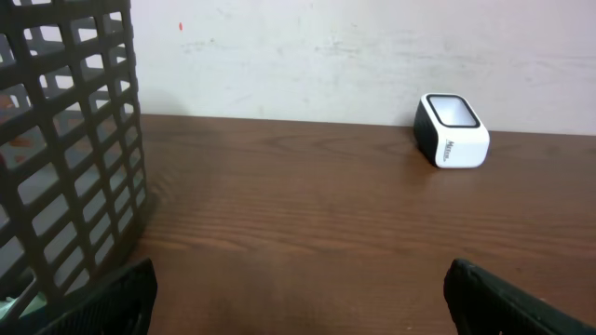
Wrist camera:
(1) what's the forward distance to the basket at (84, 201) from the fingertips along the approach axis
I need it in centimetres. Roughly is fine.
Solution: 11 cm
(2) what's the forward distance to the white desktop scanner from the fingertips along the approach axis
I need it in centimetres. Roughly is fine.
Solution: 37 cm
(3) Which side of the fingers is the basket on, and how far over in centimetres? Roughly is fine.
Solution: 15 cm left
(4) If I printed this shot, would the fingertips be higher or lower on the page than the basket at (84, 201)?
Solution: lower
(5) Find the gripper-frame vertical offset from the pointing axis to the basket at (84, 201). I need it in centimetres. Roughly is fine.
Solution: 4 cm down
